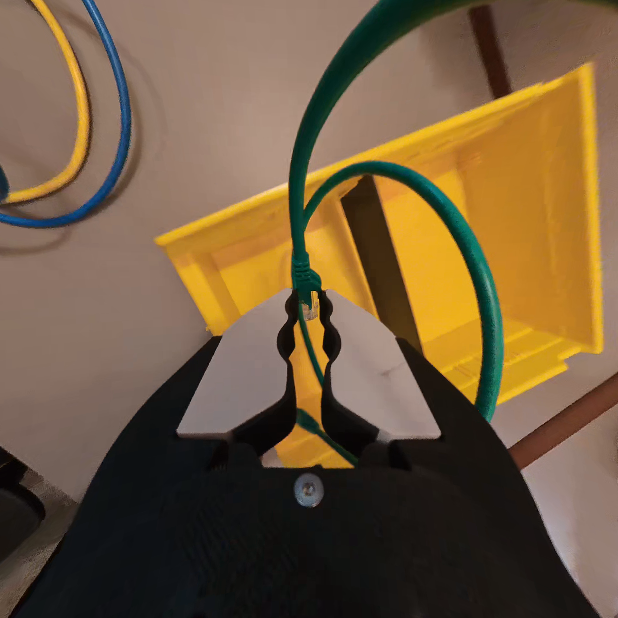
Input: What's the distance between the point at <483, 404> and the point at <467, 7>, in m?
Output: 0.343 m
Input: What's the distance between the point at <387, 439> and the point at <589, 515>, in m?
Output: 0.662 m
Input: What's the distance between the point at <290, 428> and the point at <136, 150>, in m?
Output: 0.253 m
